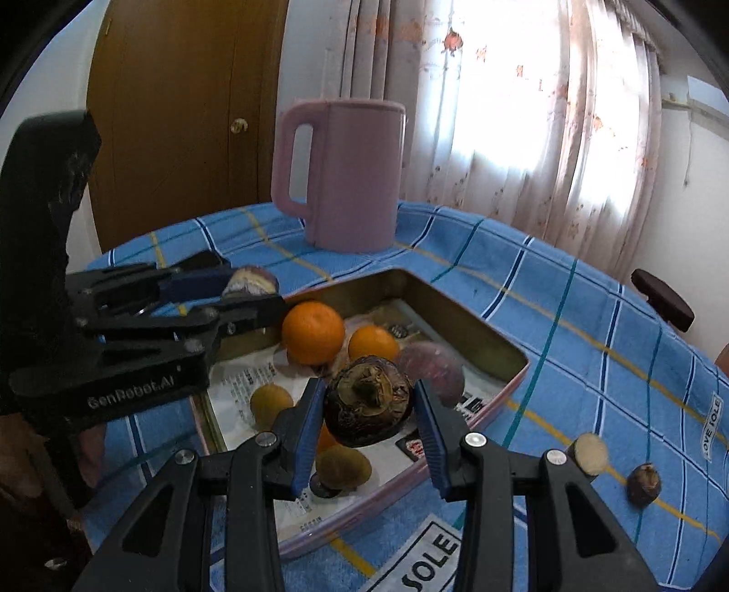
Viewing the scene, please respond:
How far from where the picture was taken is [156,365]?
0.067m

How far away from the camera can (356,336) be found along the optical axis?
7.74 inches

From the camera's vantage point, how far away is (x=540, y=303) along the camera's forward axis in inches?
11.71

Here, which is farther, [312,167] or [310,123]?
[312,167]

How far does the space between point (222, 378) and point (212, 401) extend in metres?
0.022

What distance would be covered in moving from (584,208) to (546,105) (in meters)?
0.655

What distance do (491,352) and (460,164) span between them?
101.2 centimetres

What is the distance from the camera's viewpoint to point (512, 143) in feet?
3.011

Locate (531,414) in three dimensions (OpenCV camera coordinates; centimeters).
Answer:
(12.7, 7.9, 18.0)

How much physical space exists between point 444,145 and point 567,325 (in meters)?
0.866

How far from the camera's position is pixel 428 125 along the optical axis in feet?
2.713

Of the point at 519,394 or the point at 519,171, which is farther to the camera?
the point at 519,171

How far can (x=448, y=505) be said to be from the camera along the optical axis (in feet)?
0.416

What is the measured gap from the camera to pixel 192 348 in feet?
0.264

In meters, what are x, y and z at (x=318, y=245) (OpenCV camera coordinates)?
(-0.069, -0.096, 0.384)

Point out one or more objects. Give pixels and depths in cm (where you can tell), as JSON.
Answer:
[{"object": "round purple fruit", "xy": [433, 367], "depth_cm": 15.6}, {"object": "dark brown fruit", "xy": [369, 401], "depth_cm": 10.4}, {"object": "small dark fruit", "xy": [644, 484]}, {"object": "pink jug", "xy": [349, 176], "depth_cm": 32.6}, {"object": "shallow metal tray", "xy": [460, 303]}]

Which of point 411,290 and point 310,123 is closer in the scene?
point 411,290

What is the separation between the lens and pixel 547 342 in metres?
0.252
